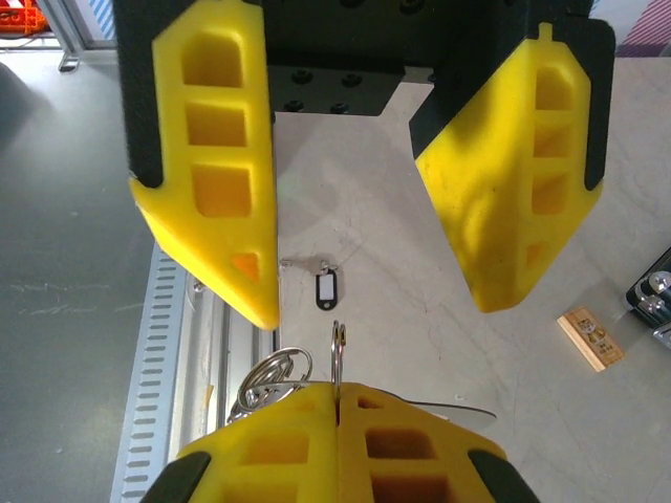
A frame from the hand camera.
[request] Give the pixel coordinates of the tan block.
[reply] <589, 337>
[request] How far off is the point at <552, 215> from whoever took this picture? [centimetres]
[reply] 10.0
